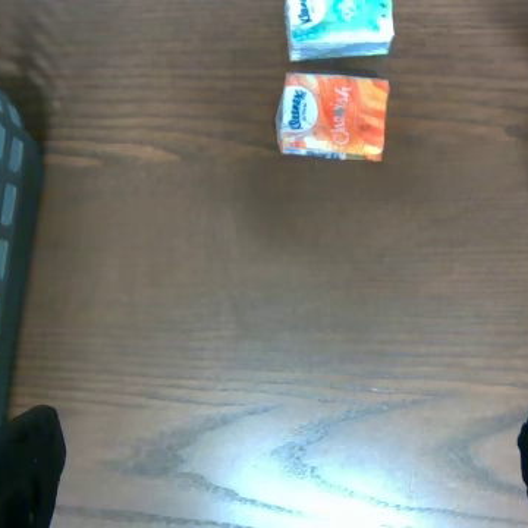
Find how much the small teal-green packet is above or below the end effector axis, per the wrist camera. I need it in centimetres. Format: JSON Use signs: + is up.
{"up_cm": 7.5}
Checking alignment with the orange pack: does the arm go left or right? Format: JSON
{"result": "right"}
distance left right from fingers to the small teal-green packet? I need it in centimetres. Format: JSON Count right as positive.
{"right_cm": 3.5}
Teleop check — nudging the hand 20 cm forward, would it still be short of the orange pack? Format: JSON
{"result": true}
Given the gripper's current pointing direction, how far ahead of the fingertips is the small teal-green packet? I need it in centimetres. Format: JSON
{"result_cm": 30.1}
